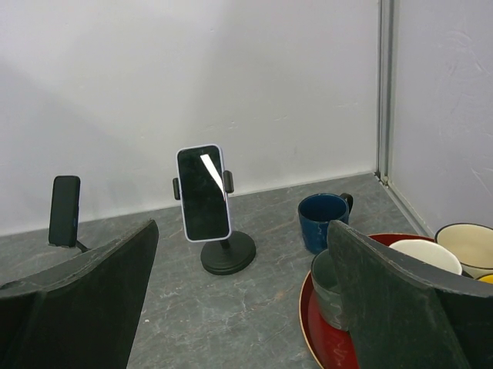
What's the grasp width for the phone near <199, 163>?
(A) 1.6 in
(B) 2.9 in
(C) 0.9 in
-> B
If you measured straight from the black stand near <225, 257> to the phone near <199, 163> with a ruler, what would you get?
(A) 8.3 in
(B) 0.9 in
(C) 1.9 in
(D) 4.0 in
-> A
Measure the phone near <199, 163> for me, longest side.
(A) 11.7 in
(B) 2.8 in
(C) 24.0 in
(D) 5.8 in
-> D
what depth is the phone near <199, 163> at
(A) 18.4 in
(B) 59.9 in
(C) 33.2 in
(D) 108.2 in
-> A
